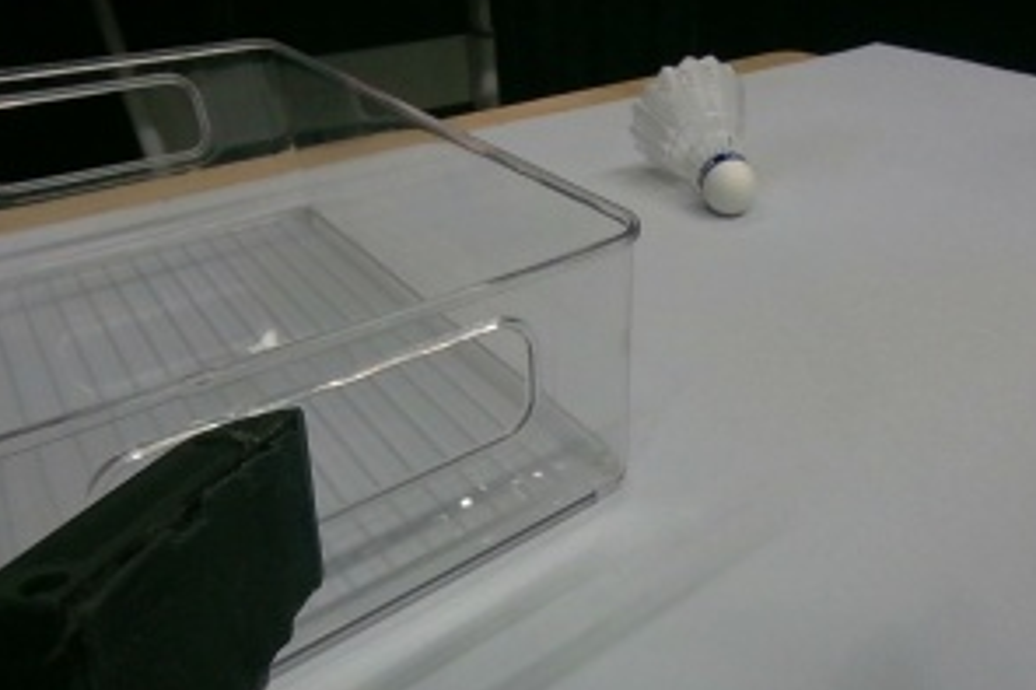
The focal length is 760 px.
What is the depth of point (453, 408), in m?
0.25
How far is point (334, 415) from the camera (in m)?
0.24
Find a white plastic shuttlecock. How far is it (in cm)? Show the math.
Position in the image: (687, 106)
Opposite edges: (637, 147), (741, 131)
Size in the image = √((741 − 637)² + (147 − 131)²) = 105 px
Physical size ≈ 5.5 cm
Depth = focal length × physical size / size in the image = 760 × 5.5 / 105 = 39.8 cm
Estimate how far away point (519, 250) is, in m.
0.22
